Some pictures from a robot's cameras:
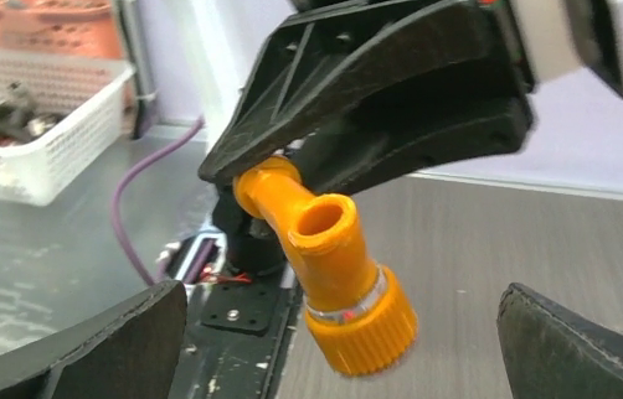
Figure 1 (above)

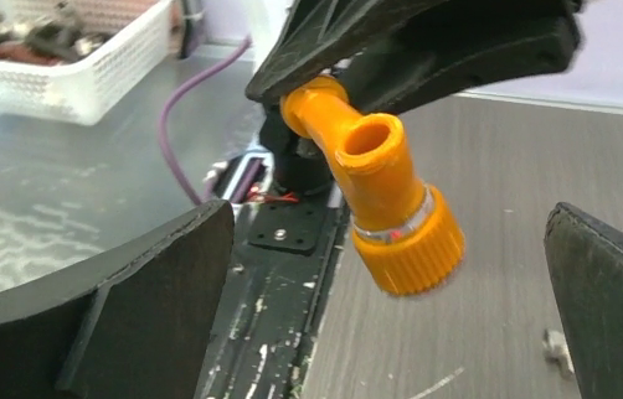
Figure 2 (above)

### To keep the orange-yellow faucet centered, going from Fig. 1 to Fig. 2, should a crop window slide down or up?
up

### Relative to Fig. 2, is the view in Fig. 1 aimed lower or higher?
higher

